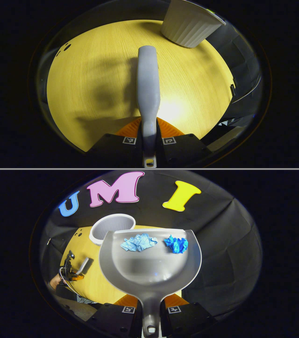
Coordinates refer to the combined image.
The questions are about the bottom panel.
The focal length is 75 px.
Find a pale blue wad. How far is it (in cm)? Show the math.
Pixel: (138, 242)
Edge pixels: (122, 248), (155, 237)
Apparent span = sqrt((155 - 122)^2 + (248 - 237)^2) = 35 px
Actual span ≈ 7.8 cm
Distance from the camera = focal length * actual span / apparent span = 75 * 7.8 / 35 = 16.7 cm
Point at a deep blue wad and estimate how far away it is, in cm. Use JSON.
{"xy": [176, 244], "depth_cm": 14.7}
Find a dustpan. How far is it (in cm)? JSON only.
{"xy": [149, 263], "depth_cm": 15.4}
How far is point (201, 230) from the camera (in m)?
0.543
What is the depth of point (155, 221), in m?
0.539
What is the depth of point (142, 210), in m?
0.423
